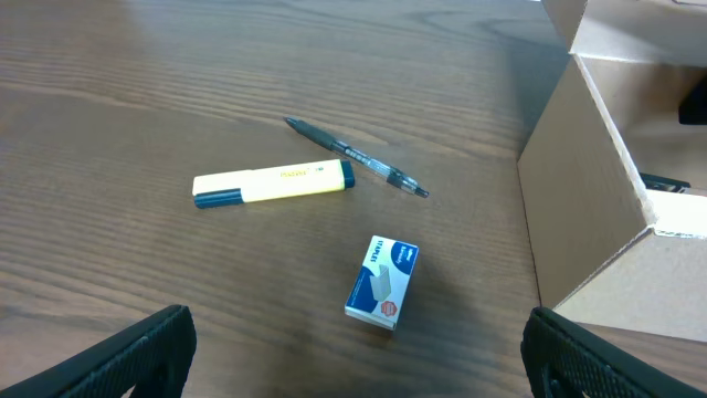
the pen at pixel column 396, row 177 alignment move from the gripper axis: 3.1cm right; 3.5cm down
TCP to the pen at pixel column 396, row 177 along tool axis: 18.7cm
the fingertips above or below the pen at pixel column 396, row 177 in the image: below
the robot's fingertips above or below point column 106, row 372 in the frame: above
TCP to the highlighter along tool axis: 16.5cm
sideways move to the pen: 3.1cm right
